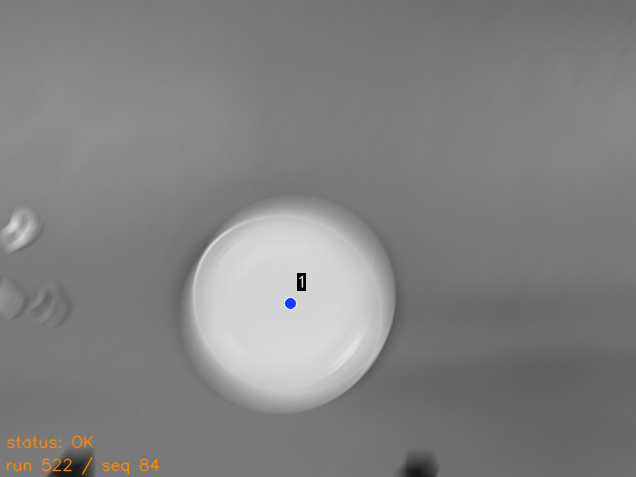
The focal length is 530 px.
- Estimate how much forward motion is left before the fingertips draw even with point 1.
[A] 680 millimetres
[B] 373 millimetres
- B
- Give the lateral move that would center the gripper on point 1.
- Right 20 millimetres
